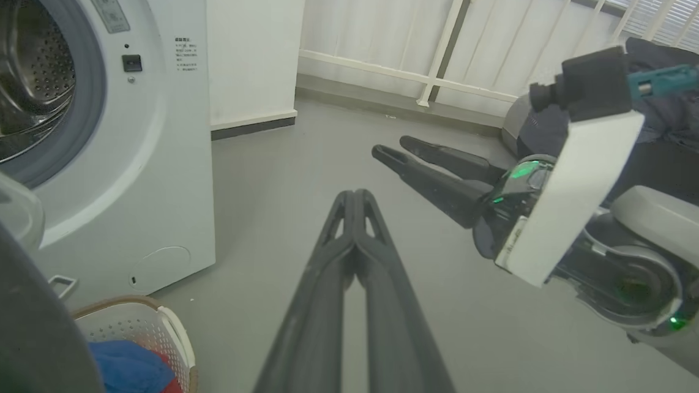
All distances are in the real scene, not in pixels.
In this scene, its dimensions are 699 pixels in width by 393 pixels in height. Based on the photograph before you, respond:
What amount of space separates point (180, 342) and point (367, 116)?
1447 millimetres

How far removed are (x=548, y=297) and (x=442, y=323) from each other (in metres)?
0.38

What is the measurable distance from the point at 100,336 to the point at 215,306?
20.0 centimetres

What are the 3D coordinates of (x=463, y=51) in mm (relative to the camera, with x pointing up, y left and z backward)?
(887, -690, -1754)

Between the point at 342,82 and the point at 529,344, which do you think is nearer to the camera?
the point at 529,344

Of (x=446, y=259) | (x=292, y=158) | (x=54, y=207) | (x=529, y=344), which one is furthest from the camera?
(x=292, y=158)

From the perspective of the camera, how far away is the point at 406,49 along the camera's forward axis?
176.6 cm

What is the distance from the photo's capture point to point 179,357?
17.21 inches

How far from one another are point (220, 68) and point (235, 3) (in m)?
0.22

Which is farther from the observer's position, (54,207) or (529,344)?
(529,344)

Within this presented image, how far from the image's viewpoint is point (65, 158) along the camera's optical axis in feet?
1.31

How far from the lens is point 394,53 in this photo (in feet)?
5.88

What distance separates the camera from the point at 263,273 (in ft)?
2.41

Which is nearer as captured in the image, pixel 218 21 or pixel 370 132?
pixel 218 21

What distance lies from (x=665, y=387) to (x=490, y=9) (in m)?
1.78

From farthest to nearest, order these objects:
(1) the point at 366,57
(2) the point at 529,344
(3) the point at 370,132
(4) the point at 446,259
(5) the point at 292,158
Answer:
1. (1) the point at 366,57
2. (3) the point at 370,132
3. (5) the point at 292,158
4. (4) the point at 446,259
5. (2) the point at 529,344

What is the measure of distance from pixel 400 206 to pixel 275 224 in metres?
0.44

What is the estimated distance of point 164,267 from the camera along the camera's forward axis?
24.12 inches

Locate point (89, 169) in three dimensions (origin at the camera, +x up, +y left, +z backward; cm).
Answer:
(3.8, 37.1, -42.6)

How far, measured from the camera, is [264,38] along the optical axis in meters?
1.11

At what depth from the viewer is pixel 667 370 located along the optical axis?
73.7 centimetres

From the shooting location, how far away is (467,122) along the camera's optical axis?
1.81m

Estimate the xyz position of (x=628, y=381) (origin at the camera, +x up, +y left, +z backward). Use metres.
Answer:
(-0.457, -0.685, -0.700)
